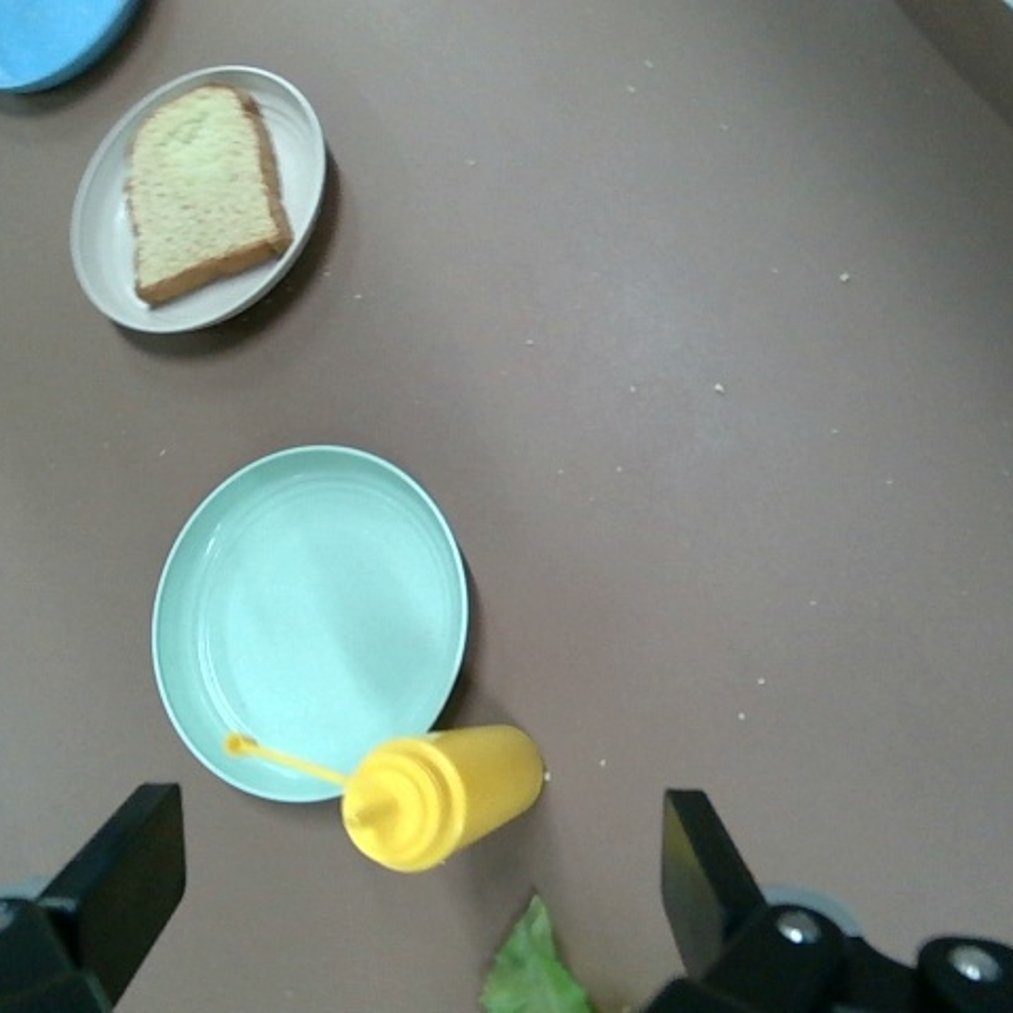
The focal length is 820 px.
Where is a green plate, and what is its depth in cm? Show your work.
Location: (313, 602)
Edges: (172, 718), (443, 520)
Span in the image = √((443 − 172)² + (718 − 520)²) = 336 px
Real span ≈ 19.5 cm
Distance = focal length × real span / span in the image = 820 × 19.5 / 336 = 47.6 cm
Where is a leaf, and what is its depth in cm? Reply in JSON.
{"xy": [528, 980], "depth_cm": 39.8}
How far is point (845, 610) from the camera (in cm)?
39.6
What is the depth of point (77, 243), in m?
0.56
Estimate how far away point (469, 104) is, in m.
0.53
